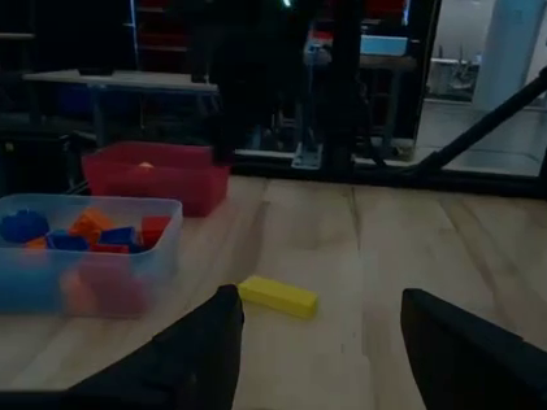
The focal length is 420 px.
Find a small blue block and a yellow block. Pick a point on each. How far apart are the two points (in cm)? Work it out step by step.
Small blue block: at (22, 226), depth: about 41.6 cm
Yellow block: at (289, 299), depth: about 38.1 cm
Gap across the image: about 27.4 cm
Depth gap = 41.6 - 38.1 = 3.5 cm
Distance = sqrt(gap across the image^2 + depth gap^2) = sqrt(27.4^2 + 3.5^2) = 27.6 cm
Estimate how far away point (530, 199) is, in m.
0.714
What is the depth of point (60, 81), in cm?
267.4
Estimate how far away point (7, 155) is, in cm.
224.3
